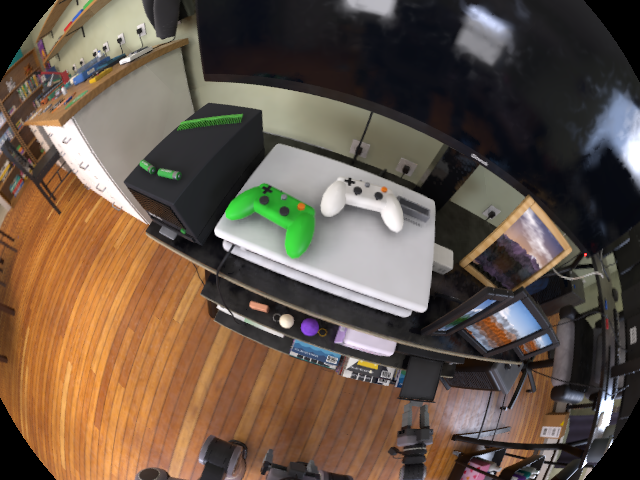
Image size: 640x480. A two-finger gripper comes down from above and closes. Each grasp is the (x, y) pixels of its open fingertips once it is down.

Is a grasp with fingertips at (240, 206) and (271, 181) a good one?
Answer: No

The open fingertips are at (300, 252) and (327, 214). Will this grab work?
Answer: No

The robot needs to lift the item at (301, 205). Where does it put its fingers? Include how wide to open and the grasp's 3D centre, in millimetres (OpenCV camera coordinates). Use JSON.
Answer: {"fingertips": [[265, 230], [294, 196]], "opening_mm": 84, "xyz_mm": [-66, -46, 352]}

